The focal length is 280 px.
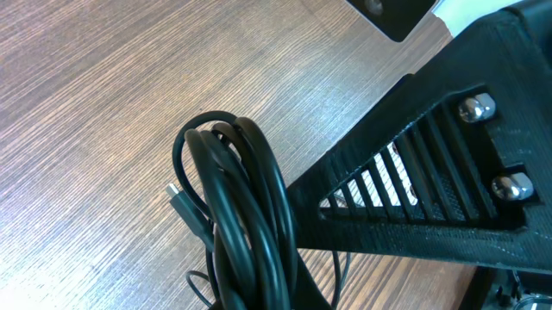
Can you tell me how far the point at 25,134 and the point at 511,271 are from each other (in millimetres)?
549

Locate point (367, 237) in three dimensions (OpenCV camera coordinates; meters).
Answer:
(0.026, 0.023, 0.080)

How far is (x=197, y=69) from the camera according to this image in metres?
0.31

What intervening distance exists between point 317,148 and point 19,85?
0.30 m

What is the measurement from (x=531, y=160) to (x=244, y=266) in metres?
0.07

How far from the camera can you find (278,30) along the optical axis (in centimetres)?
34.7

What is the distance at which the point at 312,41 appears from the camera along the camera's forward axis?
1.178ft

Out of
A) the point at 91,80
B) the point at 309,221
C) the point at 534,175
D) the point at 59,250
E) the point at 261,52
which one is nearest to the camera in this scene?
the point at 534,175

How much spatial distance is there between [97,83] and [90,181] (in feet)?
0.32

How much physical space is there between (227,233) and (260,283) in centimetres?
1.5

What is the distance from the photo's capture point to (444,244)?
72 millimetres

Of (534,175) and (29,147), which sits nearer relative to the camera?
(534,175)

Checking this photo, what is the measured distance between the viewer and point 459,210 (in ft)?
0.23

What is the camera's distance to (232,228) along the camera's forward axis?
62 millimetres

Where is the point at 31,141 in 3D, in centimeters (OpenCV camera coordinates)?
(-22.4, -1.3, 25.2)

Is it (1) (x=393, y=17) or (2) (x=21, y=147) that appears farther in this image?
(2) (x=21, y=147)

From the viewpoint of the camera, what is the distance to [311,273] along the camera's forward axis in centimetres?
30.5

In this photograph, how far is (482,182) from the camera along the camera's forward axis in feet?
0.23

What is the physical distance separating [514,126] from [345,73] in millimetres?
320

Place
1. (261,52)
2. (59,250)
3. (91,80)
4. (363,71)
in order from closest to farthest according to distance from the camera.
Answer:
(59,250) < (91,80) < (261,52) < (363,71)

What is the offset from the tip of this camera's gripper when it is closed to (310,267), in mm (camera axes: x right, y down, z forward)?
(39, 89, 211)

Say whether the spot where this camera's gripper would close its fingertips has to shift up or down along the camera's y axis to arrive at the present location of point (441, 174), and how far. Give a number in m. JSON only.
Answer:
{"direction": "up", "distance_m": 0.029}

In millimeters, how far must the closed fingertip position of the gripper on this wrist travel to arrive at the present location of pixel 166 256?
211

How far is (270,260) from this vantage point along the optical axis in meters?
0.06

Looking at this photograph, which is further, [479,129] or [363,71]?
[363,71]

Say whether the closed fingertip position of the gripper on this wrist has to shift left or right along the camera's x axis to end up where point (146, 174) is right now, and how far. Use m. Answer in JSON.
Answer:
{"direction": "left", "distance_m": 0.128}

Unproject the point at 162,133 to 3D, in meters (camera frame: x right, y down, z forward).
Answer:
(-0.117, -0.022, 0.286)
